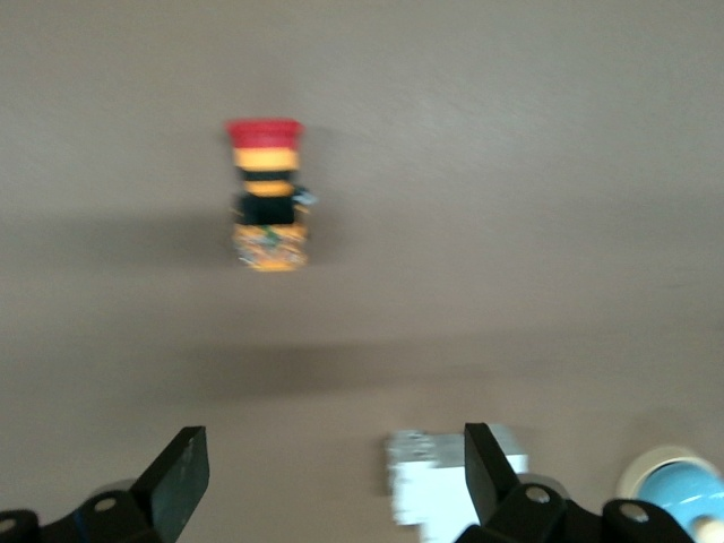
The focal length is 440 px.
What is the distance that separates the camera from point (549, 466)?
299 mm

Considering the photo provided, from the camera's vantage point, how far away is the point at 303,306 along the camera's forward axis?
10.42 inches

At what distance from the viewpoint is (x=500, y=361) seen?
0.919ft

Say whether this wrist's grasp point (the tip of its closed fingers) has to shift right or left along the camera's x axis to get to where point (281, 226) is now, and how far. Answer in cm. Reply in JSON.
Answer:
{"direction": "left", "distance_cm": 3.2}

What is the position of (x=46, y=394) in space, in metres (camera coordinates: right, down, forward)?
(-0.195, 0.074, 0.266)

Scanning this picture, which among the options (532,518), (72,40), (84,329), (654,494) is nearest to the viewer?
(532,518)

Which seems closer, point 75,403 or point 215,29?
point 215,29

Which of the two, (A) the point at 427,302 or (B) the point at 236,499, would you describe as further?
(B) the point at 236,499

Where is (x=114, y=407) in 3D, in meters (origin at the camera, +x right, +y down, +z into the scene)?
(-0.156, 0.084, 0.271)

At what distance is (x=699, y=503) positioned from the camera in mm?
272

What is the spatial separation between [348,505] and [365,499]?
1.2 centimetres

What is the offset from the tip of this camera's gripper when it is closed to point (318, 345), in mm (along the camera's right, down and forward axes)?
(-18, -15, 107)

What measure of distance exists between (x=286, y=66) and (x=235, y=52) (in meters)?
0.028

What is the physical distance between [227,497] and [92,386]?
0.112 metres

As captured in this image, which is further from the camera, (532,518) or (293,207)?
(293,207)

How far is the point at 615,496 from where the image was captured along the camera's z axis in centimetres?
30.8

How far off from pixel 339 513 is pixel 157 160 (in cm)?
25.3

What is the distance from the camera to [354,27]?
234 millimetres

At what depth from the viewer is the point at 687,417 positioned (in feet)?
0.979

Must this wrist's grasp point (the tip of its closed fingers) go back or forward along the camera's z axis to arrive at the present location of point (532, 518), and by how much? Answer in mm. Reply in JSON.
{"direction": "back", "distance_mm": 68}

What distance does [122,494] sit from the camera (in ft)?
0.355

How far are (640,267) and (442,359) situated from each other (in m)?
0.137

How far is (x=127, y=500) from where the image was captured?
0.348ft

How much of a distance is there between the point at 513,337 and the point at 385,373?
8.4 cm

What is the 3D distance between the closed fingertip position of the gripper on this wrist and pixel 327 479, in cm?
14.9

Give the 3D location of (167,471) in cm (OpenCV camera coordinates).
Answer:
(-5.4, 5.5, 12.0)

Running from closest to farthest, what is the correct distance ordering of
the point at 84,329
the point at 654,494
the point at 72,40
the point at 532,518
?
the point at 532,518, the point at 72,40, the point at 84,329, the point at 654,494
